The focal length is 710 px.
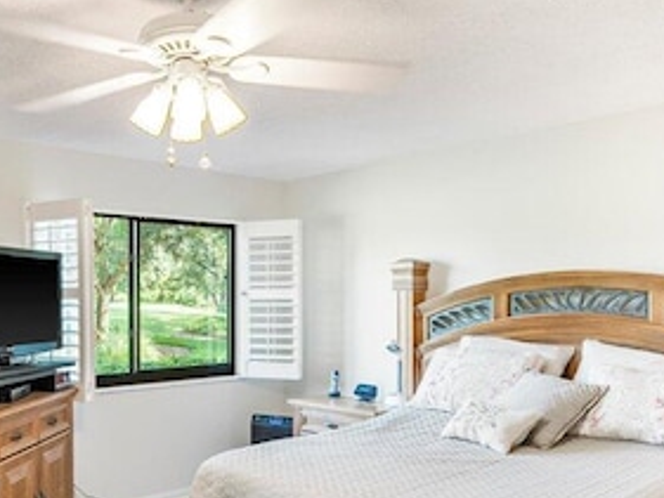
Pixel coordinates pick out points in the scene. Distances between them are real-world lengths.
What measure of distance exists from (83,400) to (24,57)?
206 cm

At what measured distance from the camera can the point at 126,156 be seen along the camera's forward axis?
15.1 ft

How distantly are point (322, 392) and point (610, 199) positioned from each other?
2411 millimetres

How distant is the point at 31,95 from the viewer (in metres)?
3.08

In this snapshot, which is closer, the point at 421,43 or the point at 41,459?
the point at 421,43

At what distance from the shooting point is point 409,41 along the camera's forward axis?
8.93 ft

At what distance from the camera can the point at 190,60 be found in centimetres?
204

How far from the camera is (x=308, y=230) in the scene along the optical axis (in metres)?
5.63

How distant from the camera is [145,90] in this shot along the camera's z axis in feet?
10.0

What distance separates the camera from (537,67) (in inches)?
125

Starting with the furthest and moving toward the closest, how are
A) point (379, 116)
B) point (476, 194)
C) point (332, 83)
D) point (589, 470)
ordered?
point (476, 194) → point (379, 116) → point (589, 470) → point (332, 83)

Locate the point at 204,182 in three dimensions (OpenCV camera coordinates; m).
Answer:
(-0.97, -0.50, 5.21)

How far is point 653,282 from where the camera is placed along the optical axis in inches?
156

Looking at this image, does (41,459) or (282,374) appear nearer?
(41,459)

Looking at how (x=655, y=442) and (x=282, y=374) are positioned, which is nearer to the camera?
(x=655, y=442)

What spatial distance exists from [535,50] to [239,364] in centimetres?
325

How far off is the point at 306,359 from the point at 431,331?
1.18 metres

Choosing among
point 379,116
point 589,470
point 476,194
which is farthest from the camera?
point 476,194

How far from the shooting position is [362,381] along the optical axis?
525cm

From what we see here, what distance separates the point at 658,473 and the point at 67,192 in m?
3.34

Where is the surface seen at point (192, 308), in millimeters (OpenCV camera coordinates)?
(-1064, 446, 5261)

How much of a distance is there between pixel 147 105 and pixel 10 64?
0.93m

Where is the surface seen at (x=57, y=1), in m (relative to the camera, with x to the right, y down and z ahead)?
(-0.86, -0.78, 2.07)
